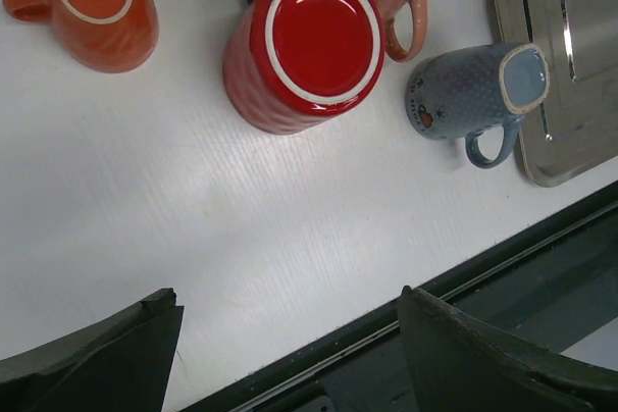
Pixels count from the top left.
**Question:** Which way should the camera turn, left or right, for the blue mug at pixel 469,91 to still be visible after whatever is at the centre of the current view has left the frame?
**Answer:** right

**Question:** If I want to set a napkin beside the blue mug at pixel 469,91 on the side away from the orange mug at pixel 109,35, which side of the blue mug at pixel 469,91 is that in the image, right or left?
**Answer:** right

